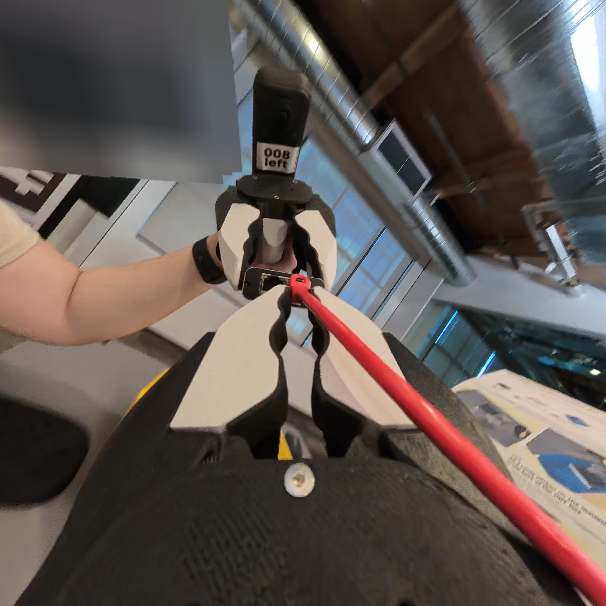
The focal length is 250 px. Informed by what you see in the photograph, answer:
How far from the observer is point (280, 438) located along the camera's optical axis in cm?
51.4

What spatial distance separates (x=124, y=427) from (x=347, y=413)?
0.056m

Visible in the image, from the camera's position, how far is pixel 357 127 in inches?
90.34

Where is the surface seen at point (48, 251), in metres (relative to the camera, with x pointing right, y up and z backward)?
(-0.303, 0.062, -0.303)

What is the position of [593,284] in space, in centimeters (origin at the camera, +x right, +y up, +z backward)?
(263.8, 17.1, -230.8)

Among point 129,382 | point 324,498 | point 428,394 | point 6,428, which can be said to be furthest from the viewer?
point 129,382

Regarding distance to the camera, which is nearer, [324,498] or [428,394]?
[324,498]

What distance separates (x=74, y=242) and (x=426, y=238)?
3.361 meters

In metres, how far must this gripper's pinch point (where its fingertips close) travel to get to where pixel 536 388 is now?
0.593

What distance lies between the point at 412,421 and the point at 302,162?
3.351 m

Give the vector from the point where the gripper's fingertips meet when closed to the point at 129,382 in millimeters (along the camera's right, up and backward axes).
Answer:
(-378, -180, -411)

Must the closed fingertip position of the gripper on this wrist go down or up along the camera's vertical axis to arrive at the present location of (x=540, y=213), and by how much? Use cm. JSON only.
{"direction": "up", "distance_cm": 76.5}

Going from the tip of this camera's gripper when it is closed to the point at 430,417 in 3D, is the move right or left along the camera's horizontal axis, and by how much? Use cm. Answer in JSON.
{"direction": "right", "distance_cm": 2.9}

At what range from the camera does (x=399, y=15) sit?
2007 millimetres

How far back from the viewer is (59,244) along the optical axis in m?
2.104

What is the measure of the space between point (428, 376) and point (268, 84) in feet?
0.728

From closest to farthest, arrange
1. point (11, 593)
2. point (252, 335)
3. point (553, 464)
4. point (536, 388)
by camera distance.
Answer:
point (252, 335) < point (11, 593) < point (553, 464) < point (536, 388)

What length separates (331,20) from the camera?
91.42 inches

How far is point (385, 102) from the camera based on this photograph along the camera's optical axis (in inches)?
105.98

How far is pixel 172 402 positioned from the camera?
0.070 meters

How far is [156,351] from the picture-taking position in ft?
7.865

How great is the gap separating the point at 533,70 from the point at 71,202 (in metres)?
2.068

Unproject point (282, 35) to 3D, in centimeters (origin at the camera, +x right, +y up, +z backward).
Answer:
(-15.5, 206.5, -196.5)

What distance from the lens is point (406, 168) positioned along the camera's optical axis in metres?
2.409

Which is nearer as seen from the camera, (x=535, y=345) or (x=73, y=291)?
(x=73, y=291)

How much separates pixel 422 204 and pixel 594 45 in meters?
1.587

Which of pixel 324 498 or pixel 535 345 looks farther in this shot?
pixel 535 345
